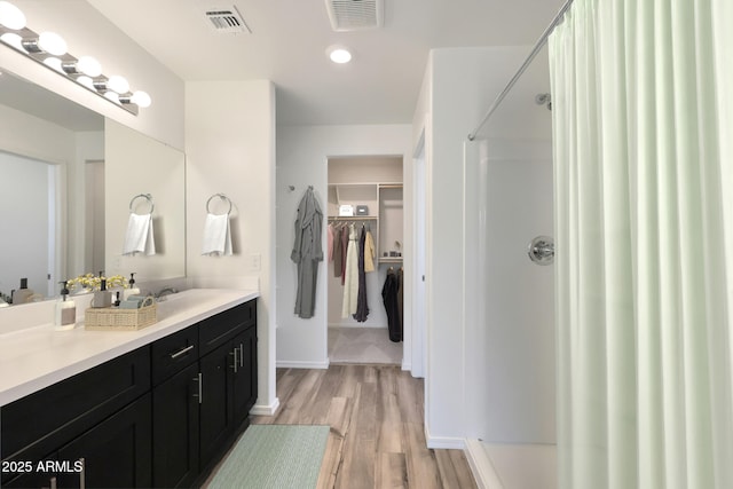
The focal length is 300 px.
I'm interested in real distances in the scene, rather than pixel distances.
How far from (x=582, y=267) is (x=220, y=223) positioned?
7.16ft

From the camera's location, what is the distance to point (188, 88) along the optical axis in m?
2.33

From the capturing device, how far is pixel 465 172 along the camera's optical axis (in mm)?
1900

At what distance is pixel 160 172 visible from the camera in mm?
2115

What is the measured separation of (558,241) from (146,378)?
157cm

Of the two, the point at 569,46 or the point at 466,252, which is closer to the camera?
the point at 569,46

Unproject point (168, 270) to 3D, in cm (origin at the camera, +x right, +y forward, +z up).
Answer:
(-141, 216, -19)

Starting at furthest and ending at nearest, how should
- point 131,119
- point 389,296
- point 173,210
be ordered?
point 389,296
point 173,210
point 131,119

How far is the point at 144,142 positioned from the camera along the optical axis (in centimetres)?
197

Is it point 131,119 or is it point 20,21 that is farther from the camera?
point 131,119

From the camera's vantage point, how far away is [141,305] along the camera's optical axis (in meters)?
1.32

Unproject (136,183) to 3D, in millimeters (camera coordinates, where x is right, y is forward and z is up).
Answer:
(-1456, 1922, 385)

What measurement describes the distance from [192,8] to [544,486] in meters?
3.00

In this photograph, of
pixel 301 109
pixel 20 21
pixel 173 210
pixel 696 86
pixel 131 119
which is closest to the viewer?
pixel 696 86

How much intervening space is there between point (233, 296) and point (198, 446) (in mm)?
841

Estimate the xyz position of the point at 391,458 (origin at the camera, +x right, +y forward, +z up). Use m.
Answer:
(0.15, 1.80, -1.27)

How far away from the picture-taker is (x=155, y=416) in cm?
123

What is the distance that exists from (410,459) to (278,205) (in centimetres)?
247

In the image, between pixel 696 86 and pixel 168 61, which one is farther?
pixel 168 61

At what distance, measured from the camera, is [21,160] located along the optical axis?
1.32 metres

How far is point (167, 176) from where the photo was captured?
2.17 meters

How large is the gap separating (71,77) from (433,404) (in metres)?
2.66

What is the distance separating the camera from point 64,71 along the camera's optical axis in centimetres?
146
